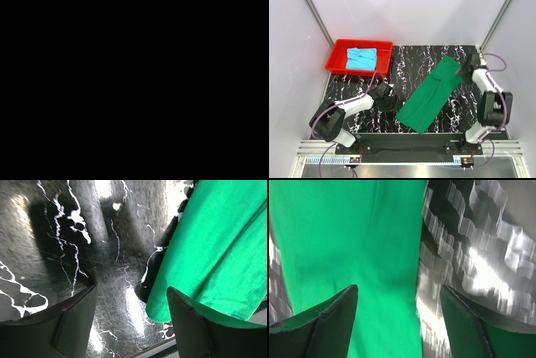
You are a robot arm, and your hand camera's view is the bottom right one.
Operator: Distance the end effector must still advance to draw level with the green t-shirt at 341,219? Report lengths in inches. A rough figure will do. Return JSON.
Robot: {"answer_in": 5}
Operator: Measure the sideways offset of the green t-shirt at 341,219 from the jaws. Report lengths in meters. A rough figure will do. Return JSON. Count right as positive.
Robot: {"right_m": -0.07}
